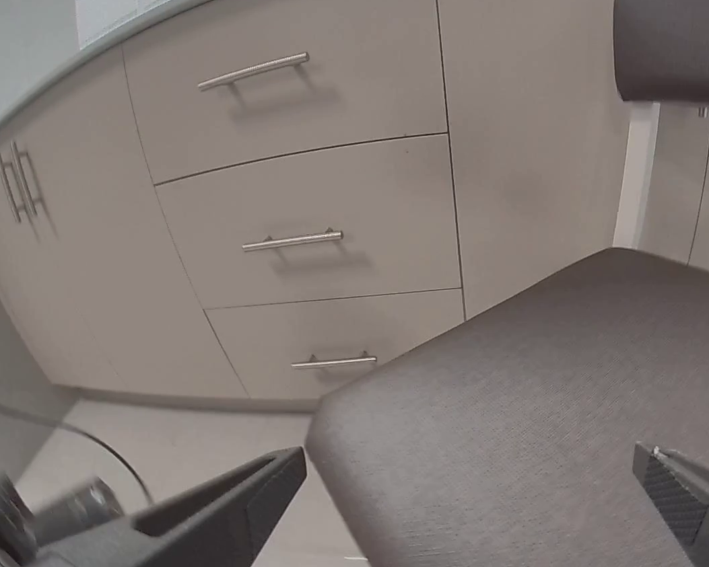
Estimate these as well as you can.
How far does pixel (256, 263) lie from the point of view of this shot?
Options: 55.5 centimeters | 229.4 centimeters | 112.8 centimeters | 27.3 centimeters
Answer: 55.5 centimeters
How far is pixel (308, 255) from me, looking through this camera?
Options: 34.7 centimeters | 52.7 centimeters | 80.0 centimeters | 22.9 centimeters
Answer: 52.7 centimeters
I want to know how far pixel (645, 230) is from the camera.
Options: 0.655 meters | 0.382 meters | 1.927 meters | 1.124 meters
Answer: 0.382 meters
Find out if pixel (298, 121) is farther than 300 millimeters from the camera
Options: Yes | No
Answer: Yes
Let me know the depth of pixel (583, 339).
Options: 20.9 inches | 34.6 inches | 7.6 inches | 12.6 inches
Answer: 7.6 inches
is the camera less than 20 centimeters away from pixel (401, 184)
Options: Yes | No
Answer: No
